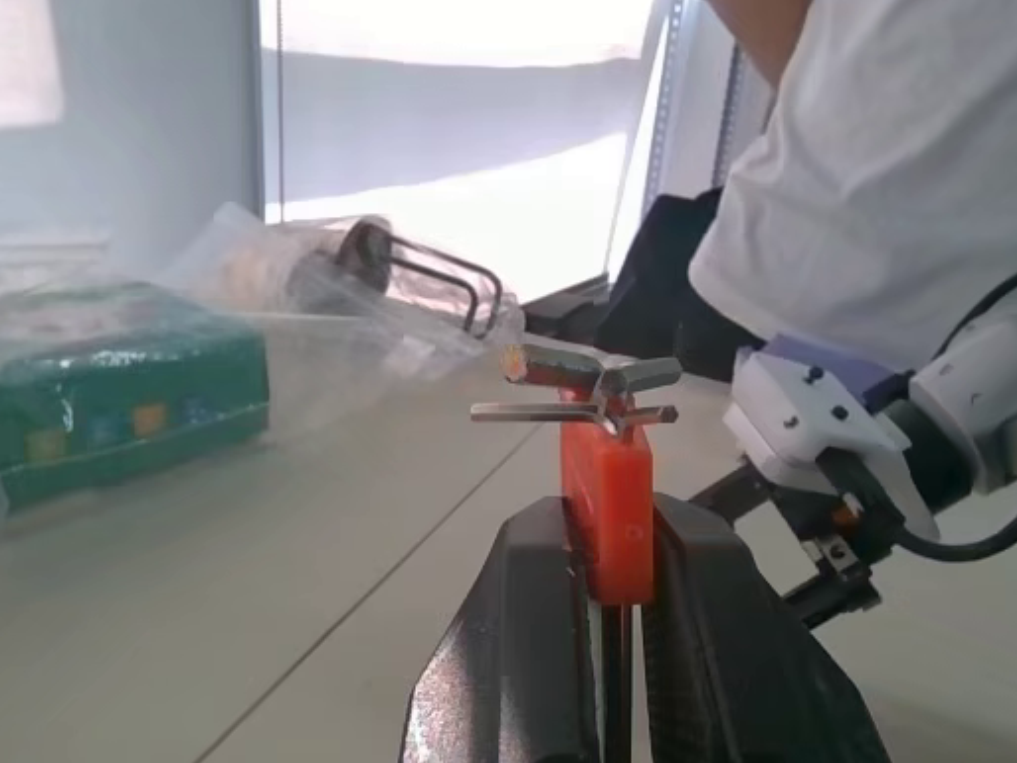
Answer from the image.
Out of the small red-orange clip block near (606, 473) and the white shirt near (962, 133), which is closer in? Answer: The small red-orange clip block.
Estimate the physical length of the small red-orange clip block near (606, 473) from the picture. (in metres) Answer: Around 0.018 metres.
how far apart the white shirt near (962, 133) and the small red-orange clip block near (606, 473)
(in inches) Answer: Around 27.9 inches.
